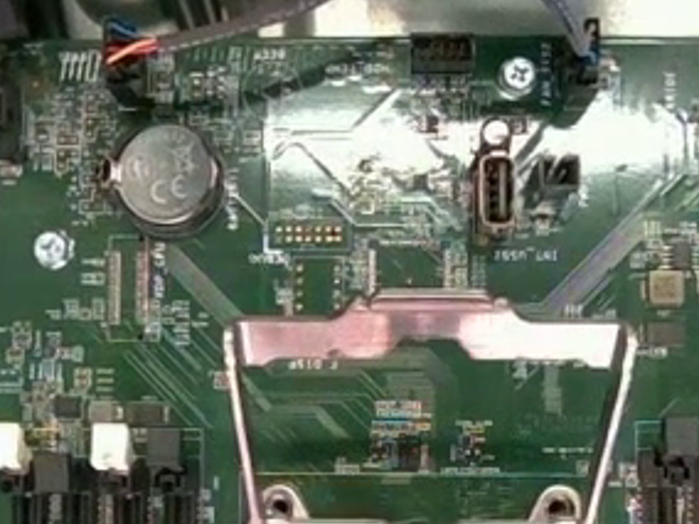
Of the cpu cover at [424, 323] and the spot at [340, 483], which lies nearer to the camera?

The cpu cover at [424, 323].

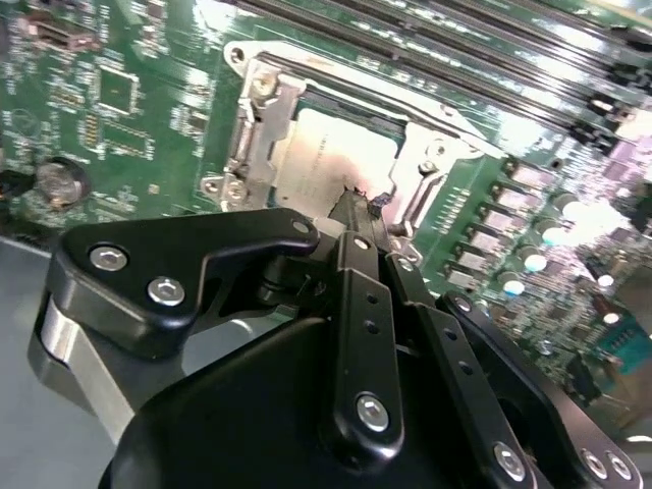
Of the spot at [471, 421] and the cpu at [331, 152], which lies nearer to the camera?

The spot at [471, 421].

